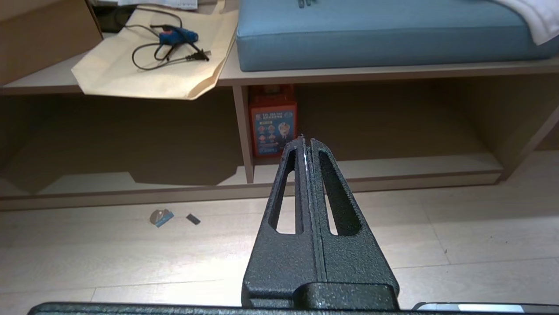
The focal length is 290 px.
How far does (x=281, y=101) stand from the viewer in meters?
0.81

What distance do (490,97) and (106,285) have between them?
4.110 ft

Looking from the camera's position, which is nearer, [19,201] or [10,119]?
[19,201]

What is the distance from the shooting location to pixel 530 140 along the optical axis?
78.5 cm

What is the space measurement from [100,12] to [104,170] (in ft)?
1.52

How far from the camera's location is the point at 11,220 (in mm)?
859

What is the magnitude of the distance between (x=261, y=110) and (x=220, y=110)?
32.8 centimetres

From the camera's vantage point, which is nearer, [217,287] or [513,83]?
[217,287]

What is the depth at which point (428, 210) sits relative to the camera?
2.833 ft

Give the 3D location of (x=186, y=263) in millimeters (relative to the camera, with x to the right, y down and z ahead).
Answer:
(-249, 282, 762)

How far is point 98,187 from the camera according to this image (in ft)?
2.80

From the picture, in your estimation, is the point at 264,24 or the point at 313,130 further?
the point at 313,130

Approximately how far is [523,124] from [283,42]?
73.4 cm

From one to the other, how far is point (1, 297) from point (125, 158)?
17.84 inches

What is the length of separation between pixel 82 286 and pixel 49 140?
0.55 metres

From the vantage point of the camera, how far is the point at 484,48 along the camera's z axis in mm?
613

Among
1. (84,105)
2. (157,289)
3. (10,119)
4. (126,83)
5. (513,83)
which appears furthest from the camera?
(84,105)

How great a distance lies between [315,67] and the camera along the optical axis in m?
0.62

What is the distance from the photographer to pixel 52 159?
93.0 centimetres

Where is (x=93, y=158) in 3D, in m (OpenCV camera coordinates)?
(-0.603, 0.004, 0.927)

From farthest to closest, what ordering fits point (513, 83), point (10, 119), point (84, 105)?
point (84, 105) > point (10, 119) > point (513, 83)

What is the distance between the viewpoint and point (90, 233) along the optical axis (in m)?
0.83

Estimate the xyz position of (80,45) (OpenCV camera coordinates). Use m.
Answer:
(-0.472, -0.265, 0.678)
